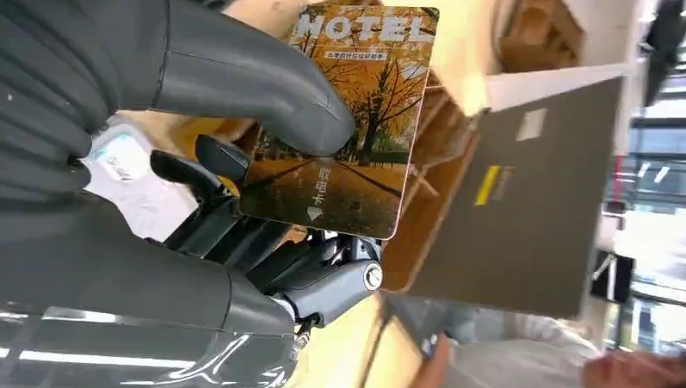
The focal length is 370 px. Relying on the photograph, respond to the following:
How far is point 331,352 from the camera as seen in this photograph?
18.21 inches

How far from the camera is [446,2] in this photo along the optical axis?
62.9 centimetres

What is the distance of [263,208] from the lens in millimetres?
127

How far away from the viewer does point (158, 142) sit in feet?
0.876

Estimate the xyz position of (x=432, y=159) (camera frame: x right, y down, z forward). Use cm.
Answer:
(8.6, -3.3, 35.6)

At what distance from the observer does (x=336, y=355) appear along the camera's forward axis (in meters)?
0.470

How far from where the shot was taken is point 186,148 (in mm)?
275

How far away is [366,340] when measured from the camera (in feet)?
1.728

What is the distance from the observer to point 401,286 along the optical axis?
29.3 cm

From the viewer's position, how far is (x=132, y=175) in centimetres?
25.4

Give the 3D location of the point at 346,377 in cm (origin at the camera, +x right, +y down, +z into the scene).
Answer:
(0.5, 24.4, 49.4)
